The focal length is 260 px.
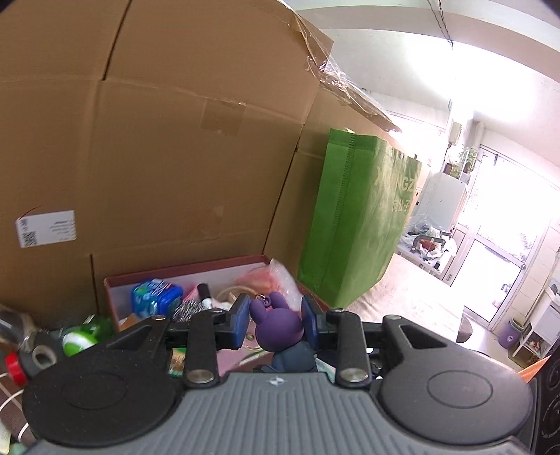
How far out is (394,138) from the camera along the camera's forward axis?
69.3cm

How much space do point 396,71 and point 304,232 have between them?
2.39 metres

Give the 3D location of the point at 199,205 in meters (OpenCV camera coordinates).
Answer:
(-0.111, -0.046, 0.367)

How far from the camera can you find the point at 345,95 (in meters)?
0.46

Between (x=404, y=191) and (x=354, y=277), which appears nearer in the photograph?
(x=354, y=277)

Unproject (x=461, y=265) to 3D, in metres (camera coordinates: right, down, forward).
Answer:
(2.053, 0.316, 2.345)

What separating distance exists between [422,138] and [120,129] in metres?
3.11

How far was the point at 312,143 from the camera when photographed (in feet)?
1.54

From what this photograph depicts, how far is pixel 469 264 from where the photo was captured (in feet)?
7.68

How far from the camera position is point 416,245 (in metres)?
1.17

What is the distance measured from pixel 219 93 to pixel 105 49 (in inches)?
6.30

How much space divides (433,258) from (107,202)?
1.33m

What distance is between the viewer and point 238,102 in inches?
12.51

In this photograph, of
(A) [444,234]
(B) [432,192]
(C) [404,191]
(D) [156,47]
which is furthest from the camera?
(B) [432,192]

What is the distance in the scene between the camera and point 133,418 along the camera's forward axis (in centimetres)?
4.0

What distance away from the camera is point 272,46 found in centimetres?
29.8

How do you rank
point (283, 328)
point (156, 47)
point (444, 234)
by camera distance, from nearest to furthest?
1. point (283, 328)
2. point (156, 47)
3. point (444, 234)

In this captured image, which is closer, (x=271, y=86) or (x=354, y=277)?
(x=271, y=86)

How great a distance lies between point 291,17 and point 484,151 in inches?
111.14

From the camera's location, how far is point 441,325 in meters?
0.61

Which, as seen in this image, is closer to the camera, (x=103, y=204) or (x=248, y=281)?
(x=103, y=204)

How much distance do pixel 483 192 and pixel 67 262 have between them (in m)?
3.11

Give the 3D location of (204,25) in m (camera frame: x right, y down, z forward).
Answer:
(-0.083, -0.247, 0.222)
